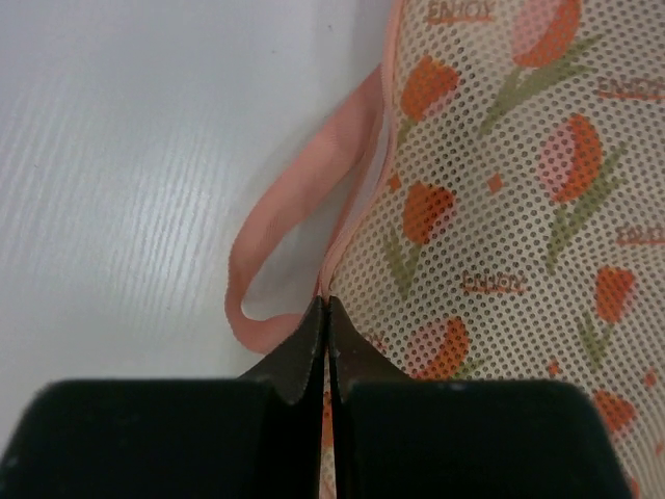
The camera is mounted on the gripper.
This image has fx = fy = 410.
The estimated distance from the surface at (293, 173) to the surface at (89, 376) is 12.6 centimetres.
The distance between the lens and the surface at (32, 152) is 16.3 centimetres.
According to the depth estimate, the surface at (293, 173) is 16.5 centimetres from the camera.
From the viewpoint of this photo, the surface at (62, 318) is 17.2 centimetres away.
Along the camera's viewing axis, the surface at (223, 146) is 17.1 centimetres out.
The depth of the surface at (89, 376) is 17.6 centimetres.
